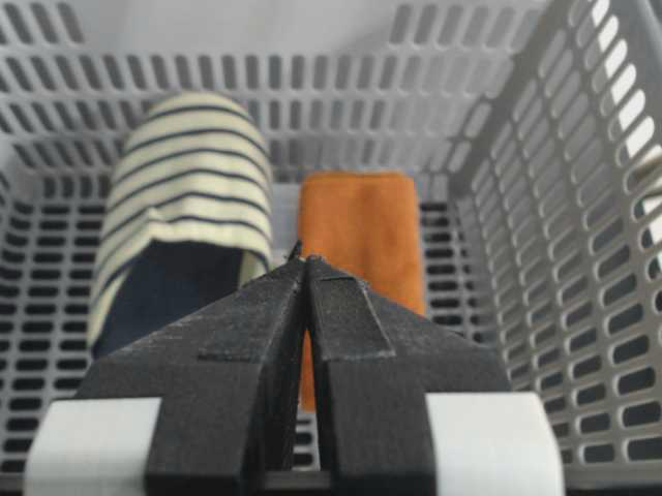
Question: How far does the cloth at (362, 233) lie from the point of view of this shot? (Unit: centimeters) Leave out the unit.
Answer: 41.6

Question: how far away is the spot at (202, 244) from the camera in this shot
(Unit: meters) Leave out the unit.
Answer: 0.398

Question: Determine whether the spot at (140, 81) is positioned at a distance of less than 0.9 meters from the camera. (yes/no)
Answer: Yes

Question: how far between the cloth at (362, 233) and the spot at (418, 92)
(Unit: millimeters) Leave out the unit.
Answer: 136

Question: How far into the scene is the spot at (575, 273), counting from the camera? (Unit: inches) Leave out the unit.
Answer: 15.3

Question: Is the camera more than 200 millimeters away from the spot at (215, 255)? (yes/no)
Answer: Yes

